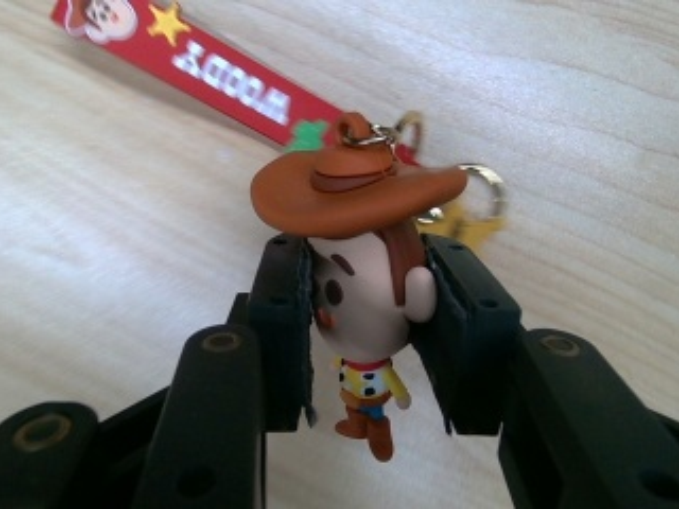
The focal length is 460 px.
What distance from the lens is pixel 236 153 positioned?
5.32 inches

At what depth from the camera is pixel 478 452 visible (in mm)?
149

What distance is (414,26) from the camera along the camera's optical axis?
0.441ft

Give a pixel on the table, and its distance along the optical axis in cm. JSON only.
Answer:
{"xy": [37, 264], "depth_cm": 13.5}

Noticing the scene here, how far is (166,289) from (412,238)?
0.083 m

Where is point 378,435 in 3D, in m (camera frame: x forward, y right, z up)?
(0.105, 0.009, -0.041)

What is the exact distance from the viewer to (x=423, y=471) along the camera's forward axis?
0.490 ft

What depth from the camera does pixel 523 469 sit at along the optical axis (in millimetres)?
70

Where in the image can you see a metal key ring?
(482,191)

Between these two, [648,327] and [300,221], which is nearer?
[300,221]

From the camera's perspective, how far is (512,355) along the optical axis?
0.249ft

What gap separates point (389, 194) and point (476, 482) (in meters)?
0.114

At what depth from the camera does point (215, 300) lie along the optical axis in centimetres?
13.9

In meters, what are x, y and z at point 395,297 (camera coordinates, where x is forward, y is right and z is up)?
(0.090, 0.011, -0.008)

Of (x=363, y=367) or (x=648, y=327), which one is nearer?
(x=363, y=367)

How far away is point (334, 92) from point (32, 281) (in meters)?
0.106

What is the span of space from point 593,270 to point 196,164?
126 millimetres

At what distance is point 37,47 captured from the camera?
5.05 inches
